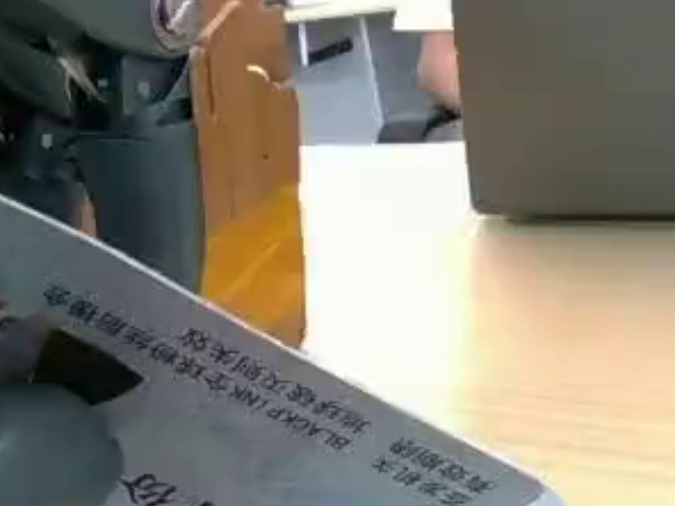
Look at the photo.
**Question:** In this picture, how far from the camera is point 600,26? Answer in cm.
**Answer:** approximately 40.7 cm

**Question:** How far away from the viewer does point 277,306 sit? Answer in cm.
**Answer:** approximately 31.9 cm

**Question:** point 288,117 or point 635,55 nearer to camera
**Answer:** point 288,117

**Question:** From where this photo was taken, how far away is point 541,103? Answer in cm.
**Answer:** approximately 42.7 cm

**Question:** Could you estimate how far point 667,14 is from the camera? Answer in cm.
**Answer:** approximately 39.9 cm

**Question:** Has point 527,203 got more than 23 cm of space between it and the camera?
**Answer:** yes

